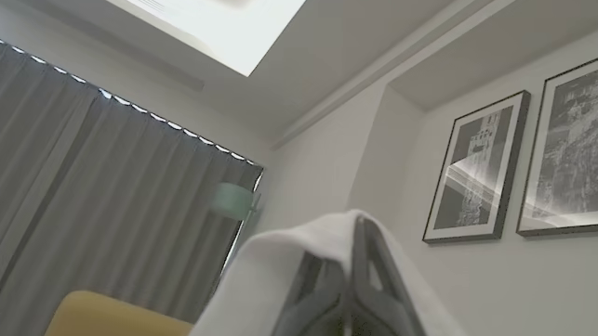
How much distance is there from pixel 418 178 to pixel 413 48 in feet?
2.10

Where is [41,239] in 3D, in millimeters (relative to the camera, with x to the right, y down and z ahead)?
(-1838, 522, 3386)

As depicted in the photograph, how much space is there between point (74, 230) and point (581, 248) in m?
3.35

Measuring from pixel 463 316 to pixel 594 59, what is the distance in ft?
3.22

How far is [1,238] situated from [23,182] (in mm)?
414

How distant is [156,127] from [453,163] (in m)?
2.67

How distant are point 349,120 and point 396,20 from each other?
0.62m

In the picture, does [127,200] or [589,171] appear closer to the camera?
[589,171]

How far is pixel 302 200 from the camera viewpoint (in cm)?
278.2

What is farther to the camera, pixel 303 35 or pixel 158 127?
pixel 158 127

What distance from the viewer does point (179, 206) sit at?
379.9cm

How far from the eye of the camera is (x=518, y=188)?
1537 millimetres

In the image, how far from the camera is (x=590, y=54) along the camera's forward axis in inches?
59.47

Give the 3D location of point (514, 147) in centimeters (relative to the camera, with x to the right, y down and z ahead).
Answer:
(79.9, -7.9, 162.1)

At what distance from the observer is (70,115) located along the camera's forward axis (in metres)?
3.62

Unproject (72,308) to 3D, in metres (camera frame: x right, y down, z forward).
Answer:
(-1.257, 0.787, 2.592)

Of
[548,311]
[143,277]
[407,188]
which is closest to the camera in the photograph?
[548,311]

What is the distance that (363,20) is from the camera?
2.40 metres

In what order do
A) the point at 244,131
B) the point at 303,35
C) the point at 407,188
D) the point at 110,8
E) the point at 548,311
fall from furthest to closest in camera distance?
the point at 244,131 > the point at 110,8 > the point at 303,35 > the point at 407,188 > the point at 548,311

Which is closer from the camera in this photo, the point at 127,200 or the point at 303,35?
the point at 303,35

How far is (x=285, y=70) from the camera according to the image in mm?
3104

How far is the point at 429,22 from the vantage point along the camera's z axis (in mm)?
2167

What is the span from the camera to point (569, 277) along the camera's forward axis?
119.3 cm
